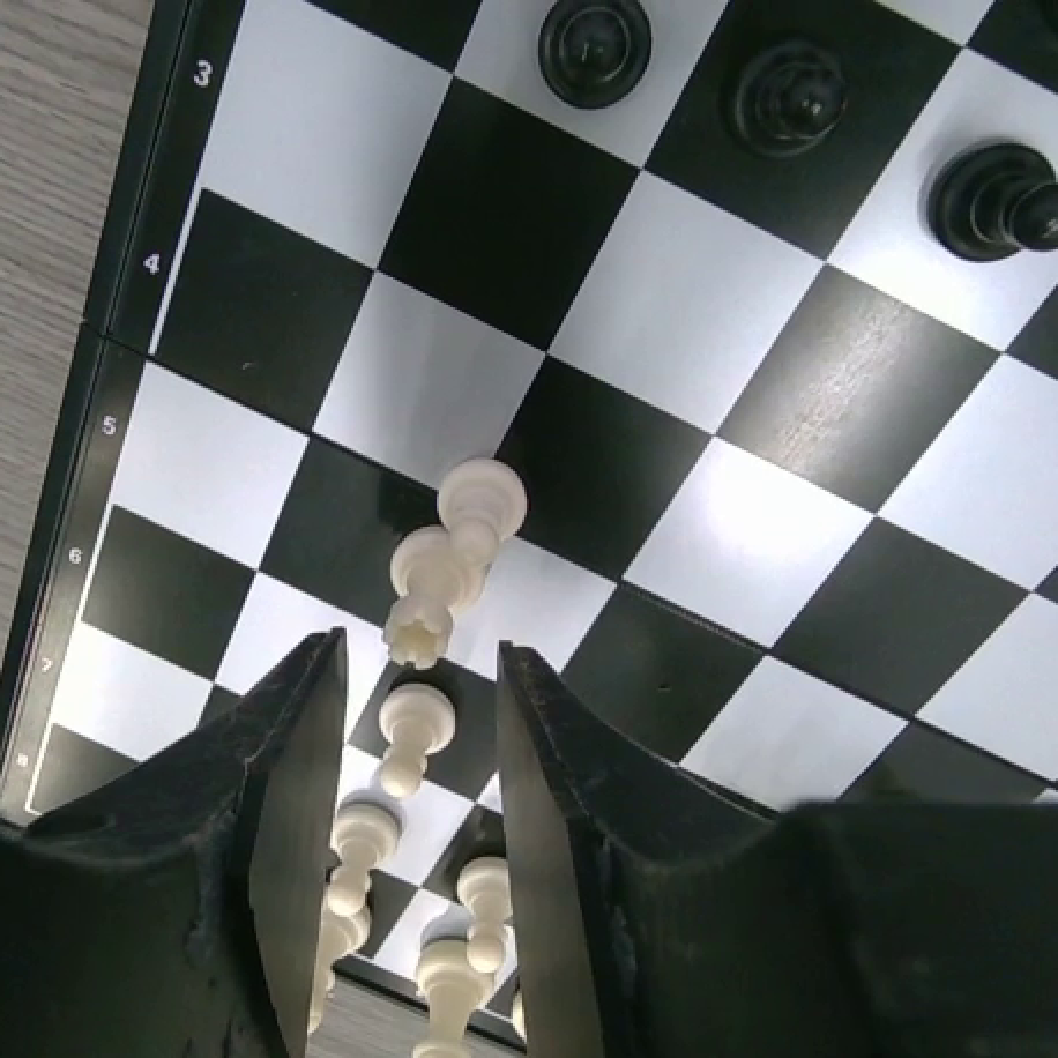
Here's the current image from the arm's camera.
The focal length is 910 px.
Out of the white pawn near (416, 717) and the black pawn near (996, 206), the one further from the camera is the white pawn.
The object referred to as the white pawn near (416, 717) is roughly 2.2 centimetres long.
